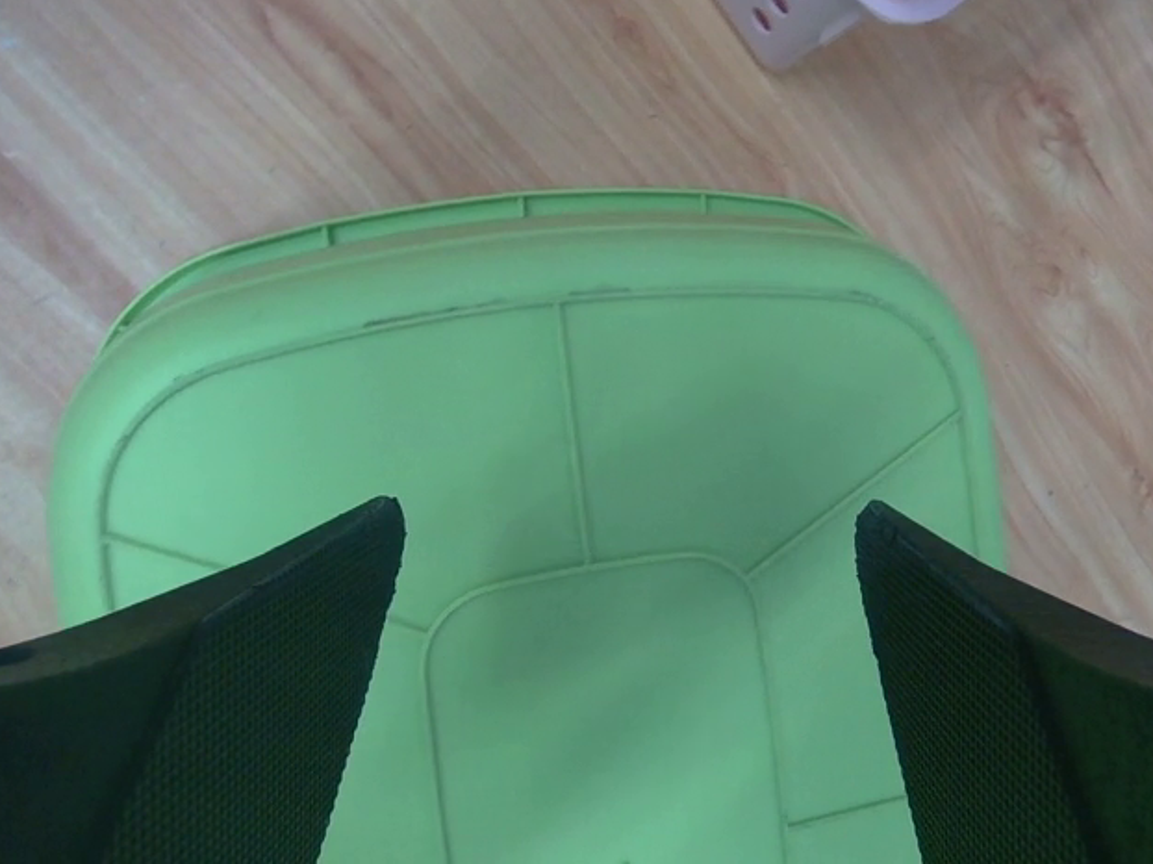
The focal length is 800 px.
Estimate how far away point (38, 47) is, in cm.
22.3
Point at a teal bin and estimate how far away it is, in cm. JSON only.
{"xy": [634, 373], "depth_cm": 18.9}
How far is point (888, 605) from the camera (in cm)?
12.9
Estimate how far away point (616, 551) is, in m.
0.194
